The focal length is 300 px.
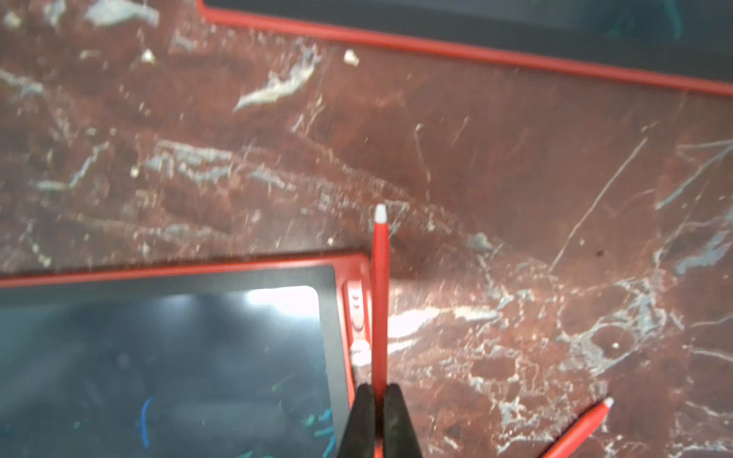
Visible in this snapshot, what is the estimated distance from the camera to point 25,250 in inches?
5.38

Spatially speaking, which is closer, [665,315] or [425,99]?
[425,99]

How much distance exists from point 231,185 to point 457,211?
9.4cm

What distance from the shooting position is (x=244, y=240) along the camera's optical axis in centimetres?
13.2

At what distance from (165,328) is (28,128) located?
9.1cm

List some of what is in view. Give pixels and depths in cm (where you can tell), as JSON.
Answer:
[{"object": "red stylus", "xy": [381, 288]}, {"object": "writing tablet", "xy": [139, 382], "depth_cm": 14.9}]

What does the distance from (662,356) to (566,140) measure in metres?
0.113

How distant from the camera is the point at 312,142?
120 mm

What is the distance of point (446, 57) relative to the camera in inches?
4.35

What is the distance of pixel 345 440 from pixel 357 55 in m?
0.113

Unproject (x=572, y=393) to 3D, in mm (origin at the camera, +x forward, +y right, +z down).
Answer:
(148, 104, 76)

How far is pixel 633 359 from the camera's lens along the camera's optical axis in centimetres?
14.1

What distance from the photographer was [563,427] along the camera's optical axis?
153 mm

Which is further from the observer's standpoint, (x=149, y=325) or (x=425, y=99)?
(x=149, y=325)

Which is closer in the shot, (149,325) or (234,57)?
(234,57)

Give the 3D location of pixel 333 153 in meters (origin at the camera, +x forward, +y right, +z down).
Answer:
(0.121, -0.013, -0.028)

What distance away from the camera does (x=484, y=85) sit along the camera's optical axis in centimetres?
11.2

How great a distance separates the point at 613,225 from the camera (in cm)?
12.5
